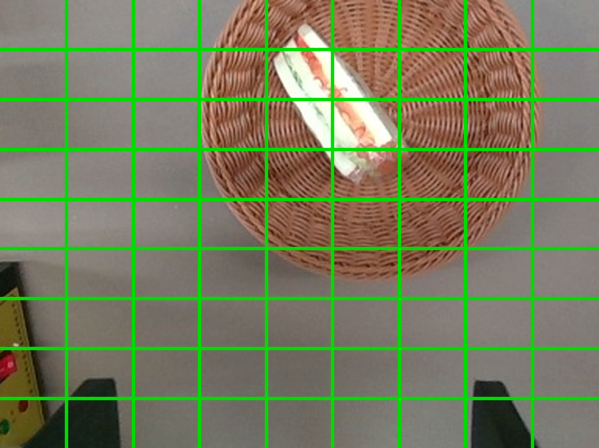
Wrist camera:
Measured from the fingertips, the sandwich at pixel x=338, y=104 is 333 millimetres away.
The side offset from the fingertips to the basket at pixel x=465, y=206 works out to 126 millimetres to the right.
